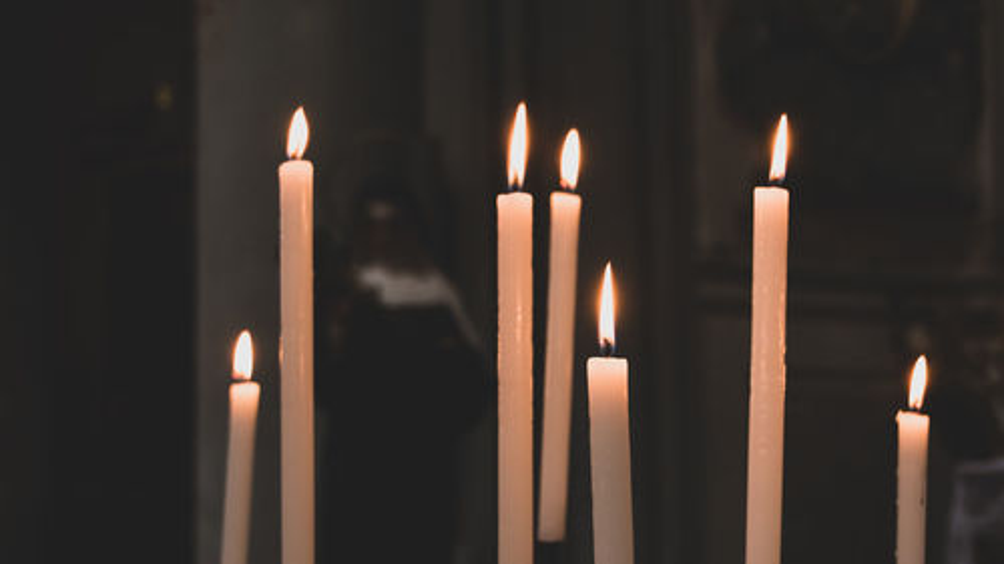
How far into the scene is the candle tip at (607, 312), counting from the camera in cm? A rough figure will do. Answer: 55 centimetres
Say how far the candle at (559, 346) is from the candle tip at (607, 312). I need it in cm. A rough figure will do. Answer: 10 centimetres
How much distance separates the camera from the candle at (559, 346) in cm? A rough figure will do. Answer: 64 centimetres
Estimate the real-world distance between the point at (298, 251) and the point at (563, 209). I need it in cm. A rough figure will do. Answer: 14 centimetres
